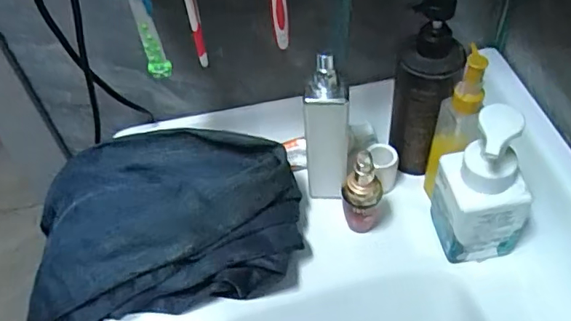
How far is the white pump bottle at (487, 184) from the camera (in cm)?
45.8
